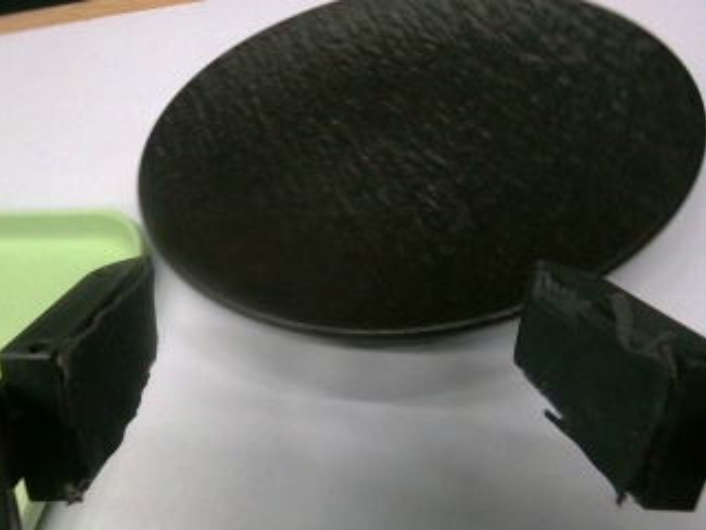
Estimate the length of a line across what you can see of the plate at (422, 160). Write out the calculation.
True size ≈ 19.8 cm
Edges: (140, 167), (698, 167)
Size in the image = 698 - 140 = 558 px
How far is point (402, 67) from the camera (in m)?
0.228
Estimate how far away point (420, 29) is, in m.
0.237
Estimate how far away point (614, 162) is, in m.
0.160
